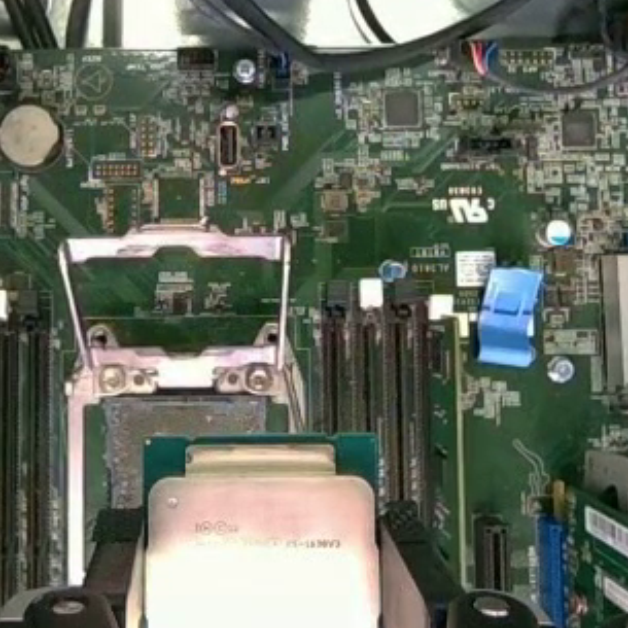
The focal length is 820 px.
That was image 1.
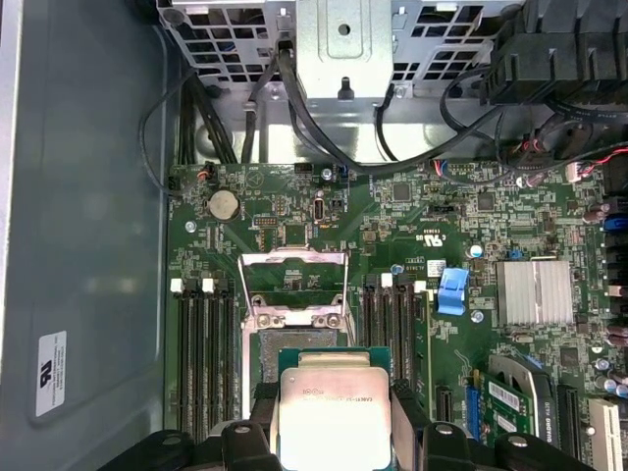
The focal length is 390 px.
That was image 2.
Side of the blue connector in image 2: right.
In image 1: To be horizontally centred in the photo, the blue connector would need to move left.
